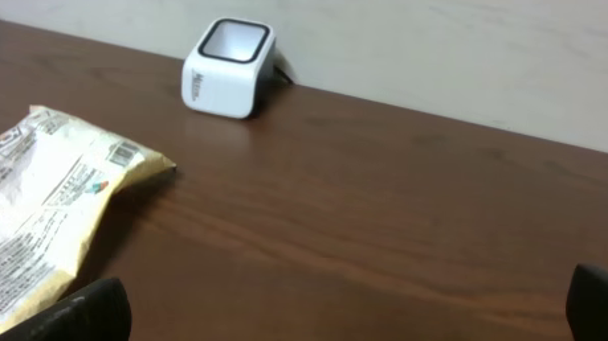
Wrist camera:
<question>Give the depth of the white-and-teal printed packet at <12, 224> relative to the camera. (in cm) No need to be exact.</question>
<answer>30 centimetres</answer>
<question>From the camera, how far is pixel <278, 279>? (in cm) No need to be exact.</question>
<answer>32 centimetres</answer>
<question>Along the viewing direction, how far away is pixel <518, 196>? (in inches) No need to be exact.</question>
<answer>18 inches</answer>
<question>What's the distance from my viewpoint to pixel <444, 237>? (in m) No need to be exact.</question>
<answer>0.38 metres</answer>
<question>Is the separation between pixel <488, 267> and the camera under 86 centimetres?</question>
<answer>Yes</answer>
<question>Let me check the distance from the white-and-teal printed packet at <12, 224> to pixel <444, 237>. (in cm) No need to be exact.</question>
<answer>33 centimetres</answer>
